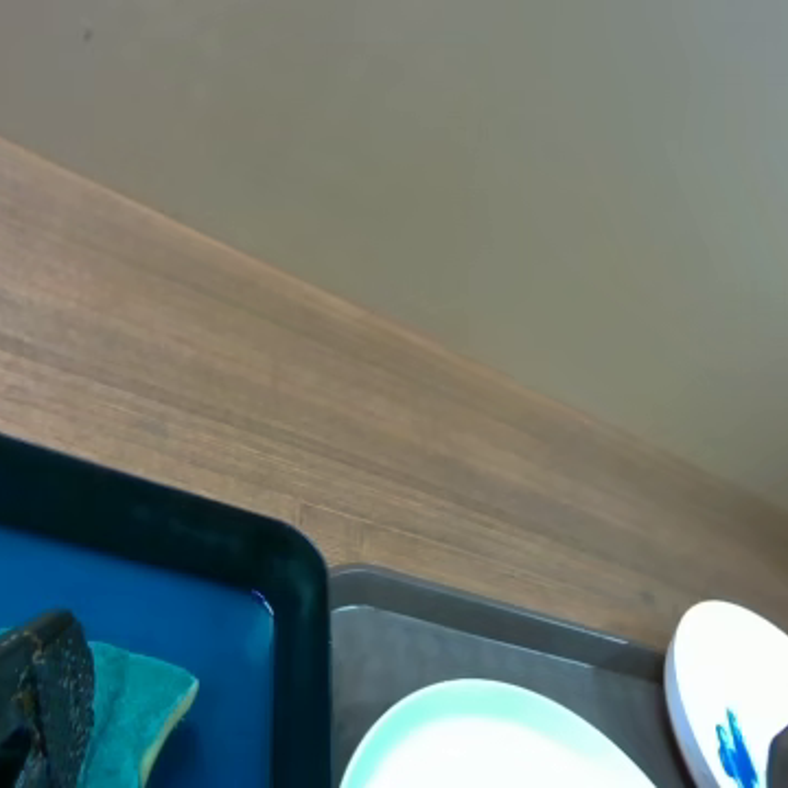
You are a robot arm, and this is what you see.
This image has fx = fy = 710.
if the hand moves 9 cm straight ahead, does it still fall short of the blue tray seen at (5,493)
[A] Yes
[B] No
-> A
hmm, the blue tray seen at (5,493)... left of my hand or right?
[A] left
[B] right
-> A
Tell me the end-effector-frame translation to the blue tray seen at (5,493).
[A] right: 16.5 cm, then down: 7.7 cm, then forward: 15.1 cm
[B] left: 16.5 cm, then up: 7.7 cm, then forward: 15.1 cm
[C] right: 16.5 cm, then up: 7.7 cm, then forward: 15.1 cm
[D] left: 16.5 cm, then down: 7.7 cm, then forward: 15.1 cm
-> D
